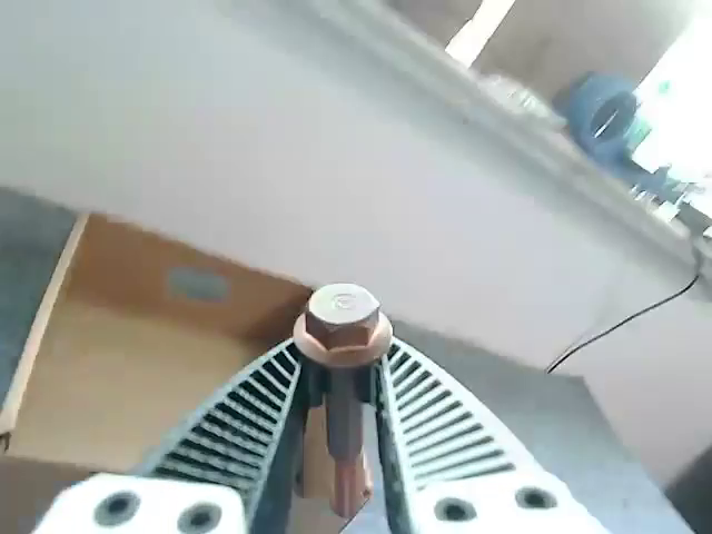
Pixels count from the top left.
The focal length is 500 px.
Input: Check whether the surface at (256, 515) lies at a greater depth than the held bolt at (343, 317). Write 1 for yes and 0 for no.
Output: 0
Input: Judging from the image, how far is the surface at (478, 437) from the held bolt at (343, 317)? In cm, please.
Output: About 3.7 cm.
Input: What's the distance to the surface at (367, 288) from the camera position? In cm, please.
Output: About 57.7 cm.
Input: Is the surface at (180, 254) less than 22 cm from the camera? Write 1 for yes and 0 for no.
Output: 0
